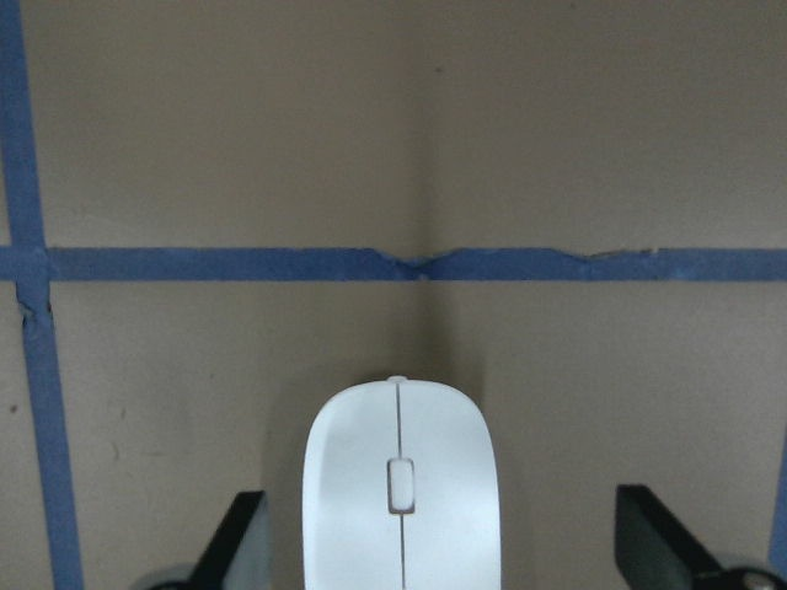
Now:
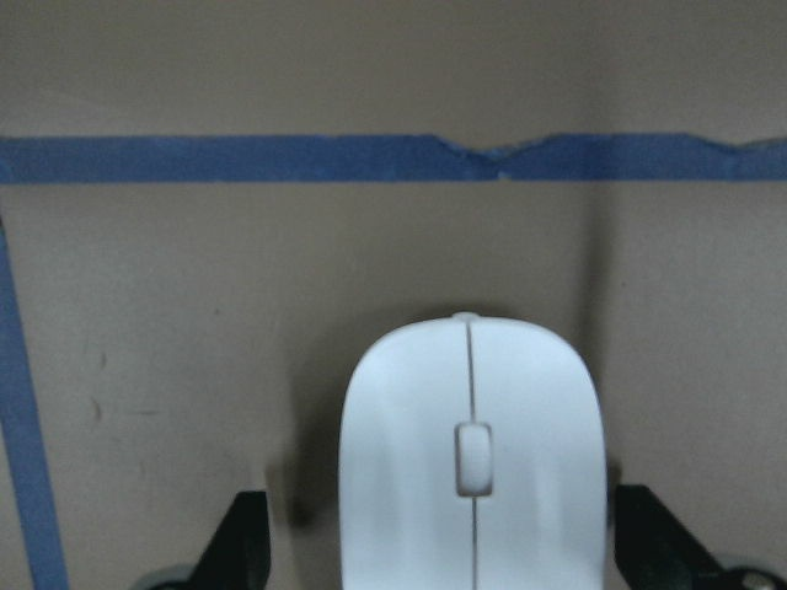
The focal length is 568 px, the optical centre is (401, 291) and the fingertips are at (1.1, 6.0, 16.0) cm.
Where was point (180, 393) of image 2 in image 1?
[181, 438]
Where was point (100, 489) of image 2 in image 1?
[115, 516]
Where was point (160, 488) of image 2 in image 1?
[162, 514]
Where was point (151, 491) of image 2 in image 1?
[156, 516]
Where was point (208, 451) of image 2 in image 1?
[201, 484]
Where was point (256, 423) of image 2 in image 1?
[240, 461]
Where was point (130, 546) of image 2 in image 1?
[137, 562]
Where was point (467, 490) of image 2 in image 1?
[397, 509]
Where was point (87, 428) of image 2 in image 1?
[108, 467]
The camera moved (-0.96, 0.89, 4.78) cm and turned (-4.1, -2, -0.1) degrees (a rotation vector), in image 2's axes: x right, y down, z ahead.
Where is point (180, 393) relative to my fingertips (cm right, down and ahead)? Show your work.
Same point in image 1: (181, 438)
Lens distortion: small
Corrected for the turn = (181, 438) rotated by (4.1, 2, 0.1) degrees = (207, 393)
Disparity in x = 207 - 180 = 27 px
Pixels from centre = 207 - 401 = -194 px
Depth = (focal length * move right - pixels from centre * move ahead) / disparity = (568 * (-0.96) - (-194) * 4.78) / 27 = (-545.28 - (-927.32)) / 27 = 382.04 / 27 = 14.1 cm
Right of the camera = (x - centre x) * depth / focal length = (180 - 401) * 14.1 / 568 = -5.5 cm
Down from the camera = (y - centre y) * depth / focal length = (393 - 291) * 14.1 / 568 = 2.5 cm
Offset = (right, down, depth) - fingertips = (-5.5, 2.5, 14.1) - (1.1, 6.0, 16.0) = (-6.6, -3.5, -1.9) cm
Would the fingertips close on that exact spot? no
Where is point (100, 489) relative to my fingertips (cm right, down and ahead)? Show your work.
Same point in image 1: (115, 516)
Lens distortion: small
Corrected for the turn = (115, 516) rotated by (4.1, 2, 0.1) degrees = (146, 466)
Disparity in x = 146 - 100 = 46 px
Pixels from centre = 146 - 401 = -255 px
Depth = (focal length * move right - pixels from centre * move ahead) / disparity = (568 * (-0.96) - (-255) * 4.78) / 46 = (-545.28 - (-1218.9)) / 46 = 673.62 / 46 = 14.6 cm
Right of the camera = (x - centre x) * depth / focal length = (100 - 401) * 14.6 / 568 = -7.7 cm
Down from the camera = (y - centre y) * depth / focal length = (489 - 291) * 14.6 / 568 = 5.1 cm
Offset = (right, down, depth) - fingertips = (-7.7, 5.1, 14.6) - (1.1, 6.0, 16.0) = (-8.8, -0.9, -1.4) cm
Would the fingertips close on that exact spot? no
